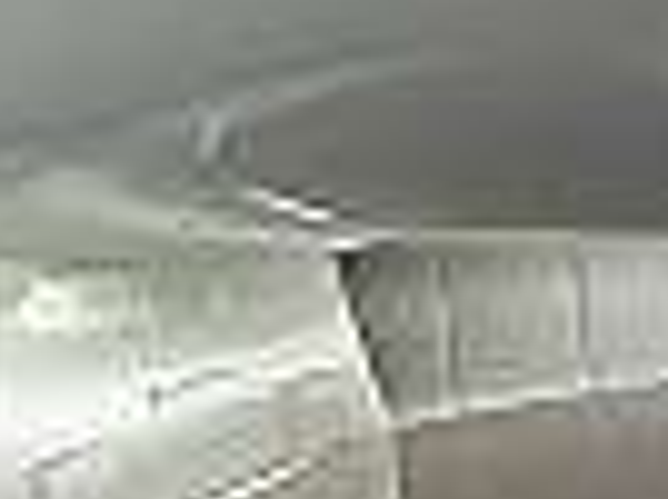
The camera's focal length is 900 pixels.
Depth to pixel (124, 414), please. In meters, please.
Approximately 0.336 m.
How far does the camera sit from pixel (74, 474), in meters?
0.311 m or so.
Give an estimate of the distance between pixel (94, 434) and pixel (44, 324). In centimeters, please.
Best guess: 4.6 cm.
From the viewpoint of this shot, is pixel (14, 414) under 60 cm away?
Yes.
